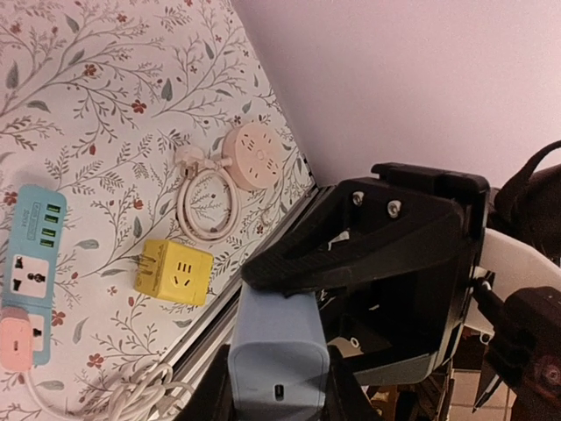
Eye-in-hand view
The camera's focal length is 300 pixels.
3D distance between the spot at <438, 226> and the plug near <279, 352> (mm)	69
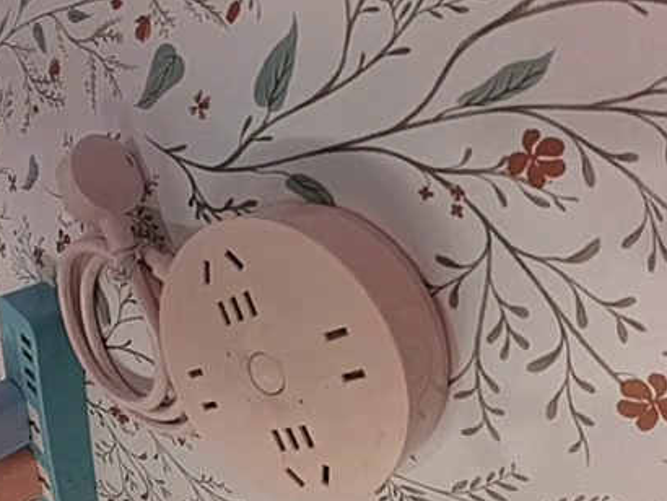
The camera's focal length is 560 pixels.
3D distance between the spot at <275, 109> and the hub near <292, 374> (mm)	87
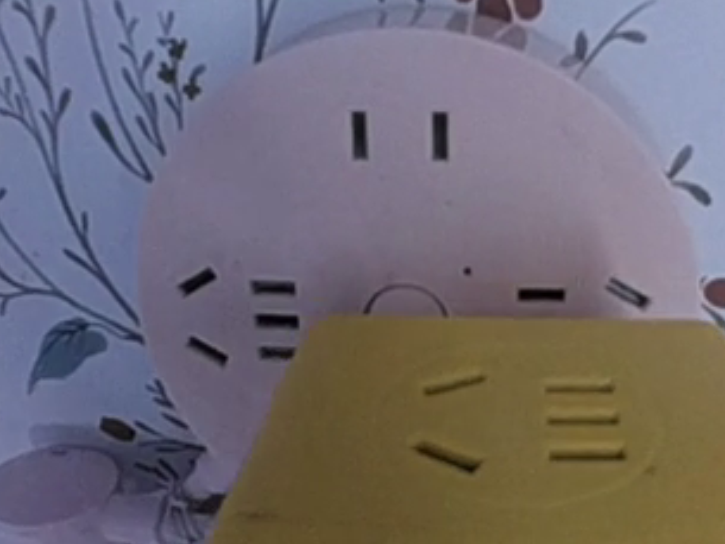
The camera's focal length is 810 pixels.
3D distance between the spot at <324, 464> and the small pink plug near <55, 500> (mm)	129
